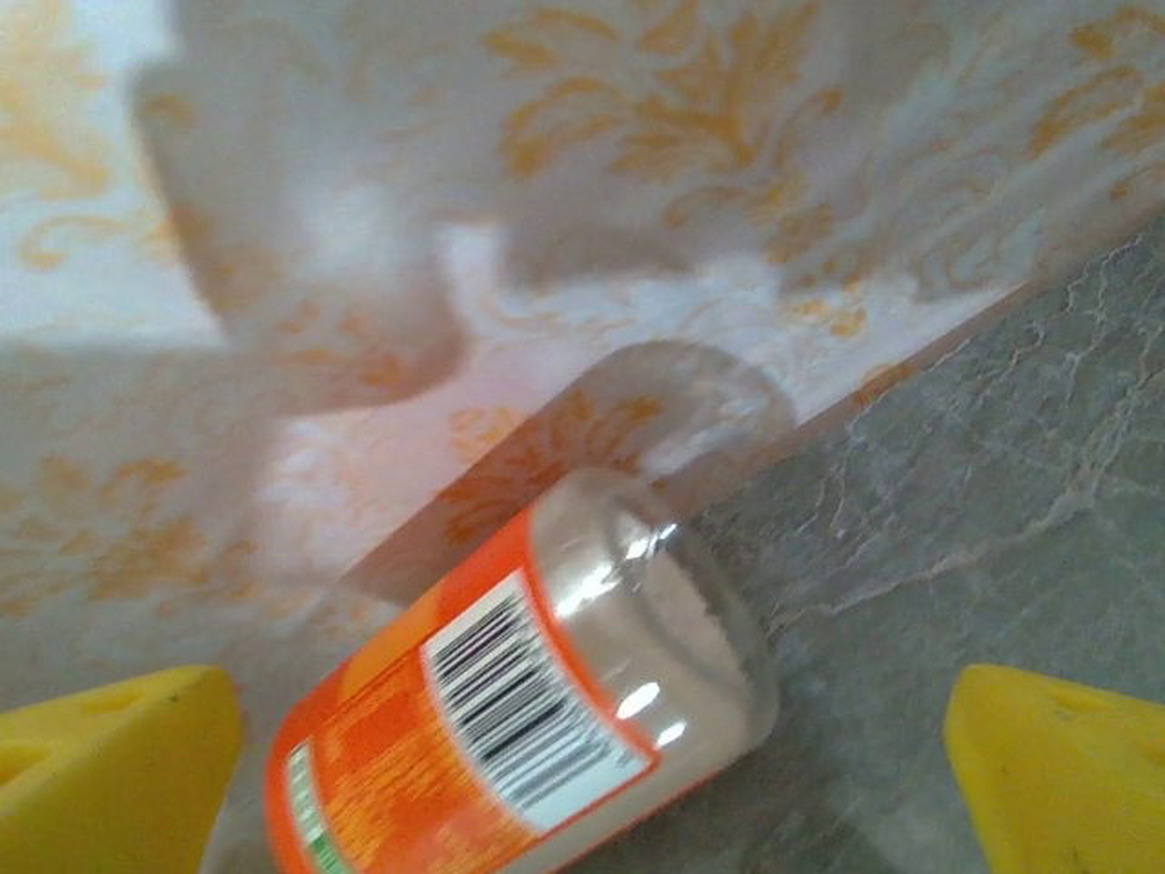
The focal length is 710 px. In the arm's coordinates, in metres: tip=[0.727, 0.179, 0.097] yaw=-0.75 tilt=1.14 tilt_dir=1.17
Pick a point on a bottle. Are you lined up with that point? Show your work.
Bottle: at (579, 674)
Spot straight below the gripper: (668, 721)
Offset right in the image ≈ -0.008 m
Offset up in the image ≈ 0.005 m
Image right, in the arm's axes = (cos(yaw), sin(yaw)) = (cos(-0.75), sin(-0.75)) = (0.732, -0.682)
Image up, in the arm's axes = (-sin(yaw), cos(yaw)) = (0.682, 0.732)
Move = offset right × image right + offset up × image up = -0.008 × (0.732, -0.682) + 0.005 × (0.682, 0.732) = (-0.002, 0.009) m
Goal = tip + move = (0.727, 0.179) + (-0.002, 0.009) = (0.725, 0.188) m
Distance to move = √((-0.002)² + 0.009²) = 0.009 m
Lined up (within 0.02 m)? 0.009 < 0.02, so yes
